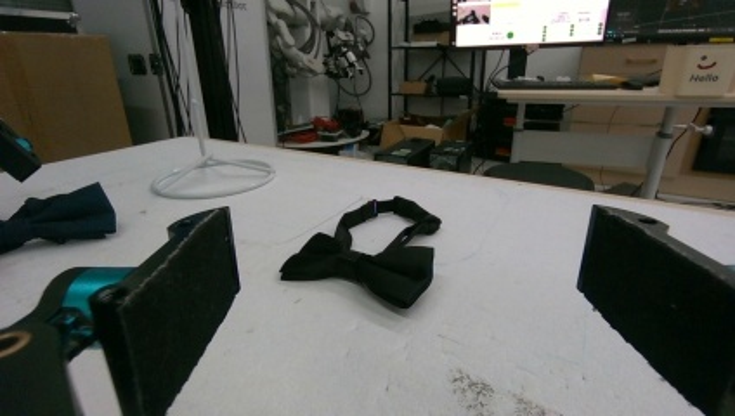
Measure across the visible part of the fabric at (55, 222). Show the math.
True span ≈ 3.8 cm
Edges: (52, 197), (59, 243)
Apparent span = √((59 - 52)² + (243 - 197)²) = 47 px
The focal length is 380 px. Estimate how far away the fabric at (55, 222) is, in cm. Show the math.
Depth = focal length · true span / apparent span = 380 · 3.8 / 47 = 30.7 cm
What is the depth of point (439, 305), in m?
0.215
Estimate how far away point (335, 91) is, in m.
3.498
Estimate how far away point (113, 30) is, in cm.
191.1
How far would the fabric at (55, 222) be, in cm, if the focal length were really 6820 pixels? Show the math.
Depth = focal length · true span / apparent span = 6820 · 3.8 / 47 = 551.4 cm
